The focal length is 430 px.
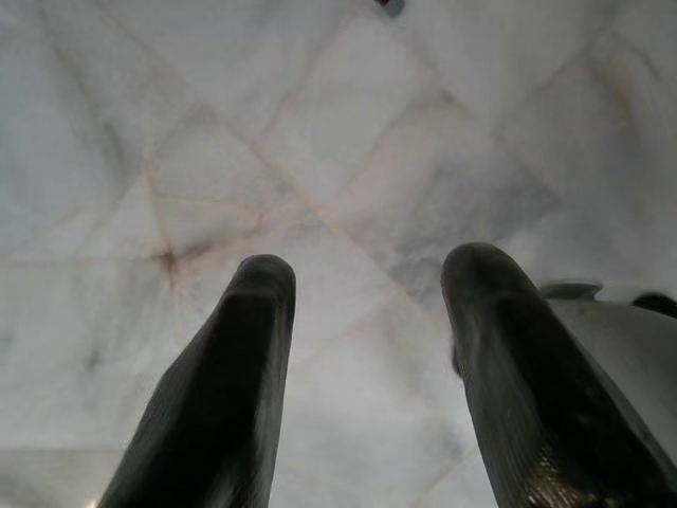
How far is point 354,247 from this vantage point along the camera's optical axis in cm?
64.2

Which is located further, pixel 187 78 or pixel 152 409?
pixel 187 78

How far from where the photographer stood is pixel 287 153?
0.643m

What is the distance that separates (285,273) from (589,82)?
0.668m

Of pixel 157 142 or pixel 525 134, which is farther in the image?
pixel 157 142

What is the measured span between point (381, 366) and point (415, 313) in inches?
3.76

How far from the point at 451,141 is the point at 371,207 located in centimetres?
14.9

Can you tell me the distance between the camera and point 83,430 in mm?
718

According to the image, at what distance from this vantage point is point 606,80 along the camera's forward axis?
0.597 metres

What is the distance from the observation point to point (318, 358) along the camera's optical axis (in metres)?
0.658

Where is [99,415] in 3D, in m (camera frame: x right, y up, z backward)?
(-0.403, -0.271, -0.711)

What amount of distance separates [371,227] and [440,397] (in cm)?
27.6

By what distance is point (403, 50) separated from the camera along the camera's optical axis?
619 millimetres

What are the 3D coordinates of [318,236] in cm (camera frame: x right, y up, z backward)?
(-3.4, 2.4, -64.7)

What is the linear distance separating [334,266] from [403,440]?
0.286m

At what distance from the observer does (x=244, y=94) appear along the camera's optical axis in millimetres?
646

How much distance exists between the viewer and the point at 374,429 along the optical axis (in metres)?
0.655

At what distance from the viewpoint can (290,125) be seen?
2.101 feet

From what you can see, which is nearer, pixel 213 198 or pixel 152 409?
pixel 152 409

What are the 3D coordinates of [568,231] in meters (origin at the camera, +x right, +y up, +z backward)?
(0.325, 0.031, -0.611)

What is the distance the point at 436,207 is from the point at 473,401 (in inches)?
22.13
